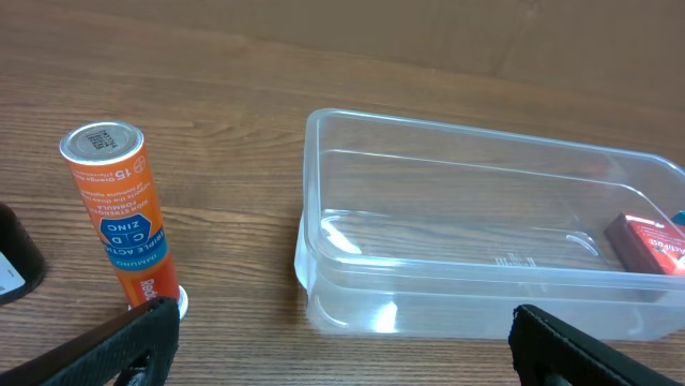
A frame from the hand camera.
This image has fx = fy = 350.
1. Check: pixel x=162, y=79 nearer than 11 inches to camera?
No
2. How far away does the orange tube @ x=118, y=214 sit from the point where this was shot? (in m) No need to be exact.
0.14
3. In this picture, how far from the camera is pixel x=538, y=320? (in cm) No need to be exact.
8
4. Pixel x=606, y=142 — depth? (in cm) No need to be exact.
53
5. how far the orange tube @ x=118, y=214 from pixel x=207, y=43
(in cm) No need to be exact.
44
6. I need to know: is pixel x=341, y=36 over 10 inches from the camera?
Yes
